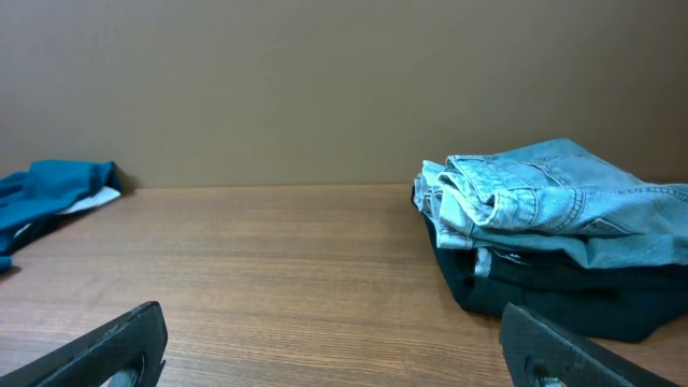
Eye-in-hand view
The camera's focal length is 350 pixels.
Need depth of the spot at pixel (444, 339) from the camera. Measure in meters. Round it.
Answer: about 0.32 m
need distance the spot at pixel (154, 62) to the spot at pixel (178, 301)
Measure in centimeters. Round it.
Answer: about 42 cm
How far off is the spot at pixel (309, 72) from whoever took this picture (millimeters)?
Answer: about 561 mm
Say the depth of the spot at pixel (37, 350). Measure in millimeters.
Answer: about 352 mm
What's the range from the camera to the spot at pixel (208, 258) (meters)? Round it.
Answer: about 0.47 m
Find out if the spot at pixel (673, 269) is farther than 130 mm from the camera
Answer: yes
